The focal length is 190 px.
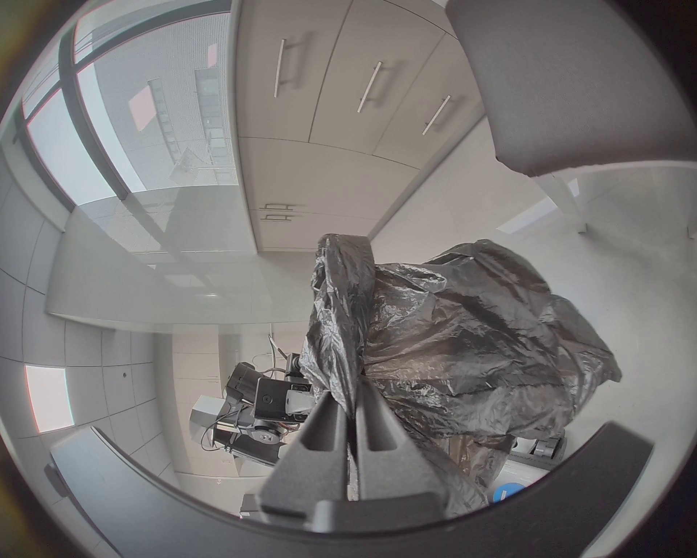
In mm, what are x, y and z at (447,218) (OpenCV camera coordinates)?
(397, -250, 689)

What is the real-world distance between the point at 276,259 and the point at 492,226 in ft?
3.731

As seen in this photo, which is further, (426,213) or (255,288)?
(255,288)

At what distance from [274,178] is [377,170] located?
39.6 centimetres

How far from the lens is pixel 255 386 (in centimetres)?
24.9

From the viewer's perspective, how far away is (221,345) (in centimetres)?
233.2

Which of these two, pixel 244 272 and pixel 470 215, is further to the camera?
pixel 244 272

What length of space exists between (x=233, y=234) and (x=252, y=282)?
0.364 metres

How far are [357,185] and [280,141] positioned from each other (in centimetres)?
35.3

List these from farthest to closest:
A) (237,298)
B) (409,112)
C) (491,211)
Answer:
(237,298) → (491,211) → (409,112)

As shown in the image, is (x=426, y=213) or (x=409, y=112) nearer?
(x=409, y=112)

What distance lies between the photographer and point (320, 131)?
474mm

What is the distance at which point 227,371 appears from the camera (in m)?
2.316

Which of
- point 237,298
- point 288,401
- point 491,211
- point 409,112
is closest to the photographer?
point 288,401

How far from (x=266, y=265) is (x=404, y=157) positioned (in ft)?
3.156

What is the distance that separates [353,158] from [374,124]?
0.480 feet

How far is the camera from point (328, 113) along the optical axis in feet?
1.376

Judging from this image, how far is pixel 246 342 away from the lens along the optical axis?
8.376 ft

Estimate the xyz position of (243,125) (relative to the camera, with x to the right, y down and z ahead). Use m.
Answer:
(-0.306, -0.445, 0.402)

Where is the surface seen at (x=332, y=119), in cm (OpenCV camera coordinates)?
(-4.8, -46.4, 44.0)

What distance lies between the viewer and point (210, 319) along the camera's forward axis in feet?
2.988

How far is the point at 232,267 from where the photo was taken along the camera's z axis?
3.424 ft

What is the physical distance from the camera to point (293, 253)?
121.1 centimetres
